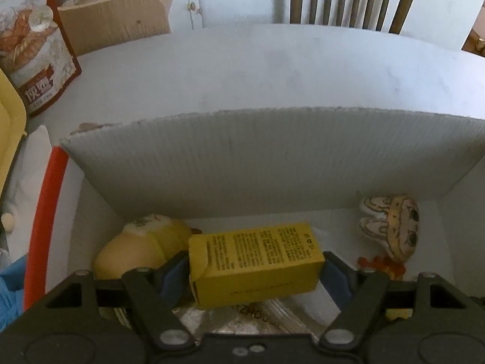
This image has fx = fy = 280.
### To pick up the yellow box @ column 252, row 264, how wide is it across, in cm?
3.6 cm

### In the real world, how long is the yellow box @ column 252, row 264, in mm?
60 mm

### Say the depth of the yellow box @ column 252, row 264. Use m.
0.121 m

